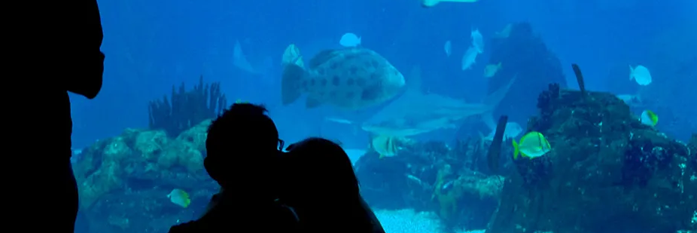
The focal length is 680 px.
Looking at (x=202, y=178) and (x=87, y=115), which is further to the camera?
(x=87, y=115)

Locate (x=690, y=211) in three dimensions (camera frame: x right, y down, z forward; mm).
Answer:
(4274, 1177, 8703)

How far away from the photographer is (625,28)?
6624 cm

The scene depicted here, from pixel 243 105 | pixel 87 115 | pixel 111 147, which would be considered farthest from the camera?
pixel 87 115

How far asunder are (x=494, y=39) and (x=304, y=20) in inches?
1198

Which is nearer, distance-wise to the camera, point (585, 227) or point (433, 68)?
point (585, 227)

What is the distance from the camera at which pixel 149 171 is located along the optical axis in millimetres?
9920

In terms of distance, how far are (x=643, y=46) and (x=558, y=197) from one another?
172 ft

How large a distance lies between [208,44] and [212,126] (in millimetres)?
48396

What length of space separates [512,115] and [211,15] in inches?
1262

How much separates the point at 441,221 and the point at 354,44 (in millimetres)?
17206

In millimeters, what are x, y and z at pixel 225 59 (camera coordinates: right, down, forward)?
(-8465, -3893, 46344)

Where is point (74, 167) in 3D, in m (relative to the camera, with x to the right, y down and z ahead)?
(-4.64, 0.86, 11.47)

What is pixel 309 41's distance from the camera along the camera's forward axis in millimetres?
49907

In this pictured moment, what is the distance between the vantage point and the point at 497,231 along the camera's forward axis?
9.62m

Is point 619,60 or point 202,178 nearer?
point 202,178

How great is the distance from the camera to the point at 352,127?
101 ft

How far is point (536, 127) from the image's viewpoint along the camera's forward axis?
35.0 ft

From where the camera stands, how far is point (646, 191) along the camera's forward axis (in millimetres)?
8906

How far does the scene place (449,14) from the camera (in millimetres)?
41126

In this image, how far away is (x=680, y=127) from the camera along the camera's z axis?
2830 centimetres

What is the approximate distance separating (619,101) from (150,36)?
25.6 meters

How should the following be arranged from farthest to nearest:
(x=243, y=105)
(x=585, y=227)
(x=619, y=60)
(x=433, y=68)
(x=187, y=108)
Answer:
(x=619, y=60) → (x=433, y=68) → (x=187, y=108) → (x=585, y=227) → (x=243, y=105)
